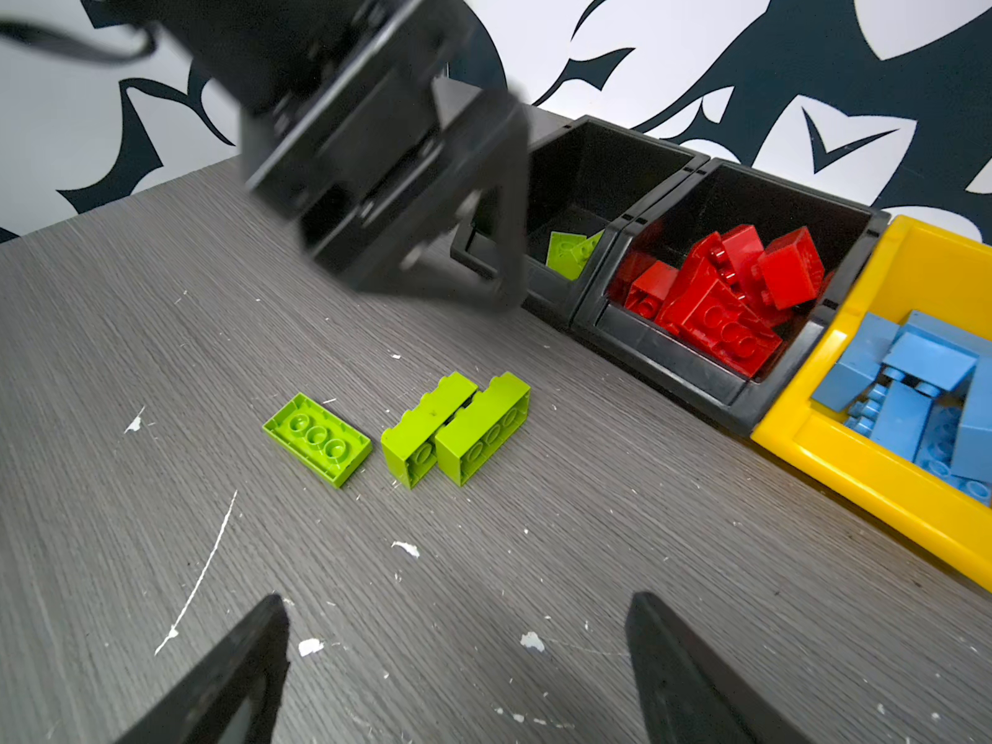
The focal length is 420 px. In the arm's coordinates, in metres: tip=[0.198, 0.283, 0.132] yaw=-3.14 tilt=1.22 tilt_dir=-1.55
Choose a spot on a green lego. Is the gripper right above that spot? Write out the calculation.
Green lego: pixel (571, 253)
Spot straight below the gripper: (472, 698)
Offset right in the image ≈ 0.082 m
Offset up in the image ≈ 0.251 m
Image right, in the arm's axes = (cos(yaw), sin(yaw)) = (cos(-3.14), sin(-3.14)) = (-1.000, -0.002)
Image up, in the arm's axes = (-sin(yaw), cos(yaw)) = (0.002, -1.000)
Move = offset right × image right + offset up × image up = 0.082 × (-1.000, -0.002) + 0.251 × (0.002, -1.000) = (-0.081, -0.251) m
New position = tip + move = (0.198, 0.283) + (-0.081, -0.251) = (0.117, 0.032) m
Length of the move = √((-0.081)² + (-0.251)²) = 0.264 m
Lined up (within 0.02 m)? 0.264 ≥ 0.02, so no
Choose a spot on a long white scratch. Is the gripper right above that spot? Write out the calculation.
Long white scratch: pixel (205, 567)
Spot straight below the gripper: (472, 698)
Offset right in the image ≈ -0.142 m
Offset up in the image ≈ 0.055 m
Image right, in the arm's axes = (cos(yaw), sin(yaw)) = (cos(-3.14), sin(-3.14)) = (-1.000, -0.002)
Image up, in the arm's axes = (-sin(yaw), cos(yaw)) = (0.002, -1.000)
Move = offset right × image right + offset up × image up = -0.142 × (-1.000, -0.002) + 0.055 × (0.002, -1.000) = (0.142, -0.055) m
New position = tip + move = (0.198, 0.283) + (0.142, -0.055) = (0.340, 0.228) m
Length of the move = √(0.142² + (-0.055)²) = 0.152 m
Lined up (within 0.02 m)? 0.152 ≥ 0.02, so no
